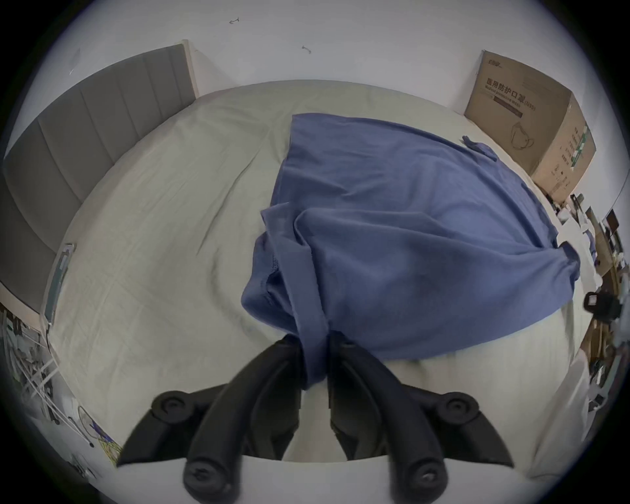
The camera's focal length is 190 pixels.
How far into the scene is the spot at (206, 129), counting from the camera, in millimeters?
294 mm, roughly.
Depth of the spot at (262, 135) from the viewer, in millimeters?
The depth is 256 mm.
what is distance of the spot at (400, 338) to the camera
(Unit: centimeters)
It's about 13.0 cm away.
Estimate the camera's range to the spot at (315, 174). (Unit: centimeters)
About 22.6 cm from the camera.
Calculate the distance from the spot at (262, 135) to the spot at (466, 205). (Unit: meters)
0.337 m
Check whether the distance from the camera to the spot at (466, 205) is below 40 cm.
yep
